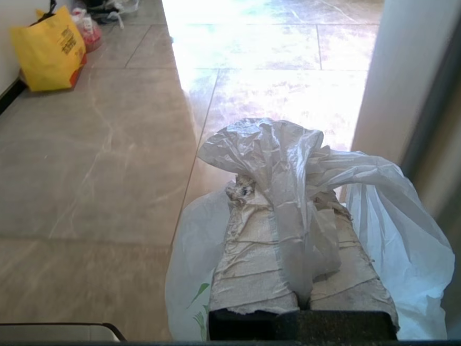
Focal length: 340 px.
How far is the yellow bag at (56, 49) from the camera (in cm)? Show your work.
True span ≈ 26.5 cm
Endpoints: (19, 64), (83, 40)
Span in the image = √((83 - 19)² + (64 - 40)²) = 68 px
Distance from the camera = focal length · true span / span in the image = 340 · 26.5 / 68 = 132.5 cm
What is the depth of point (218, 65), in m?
1.455
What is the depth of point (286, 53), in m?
1.496
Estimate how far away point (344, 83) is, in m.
1.326
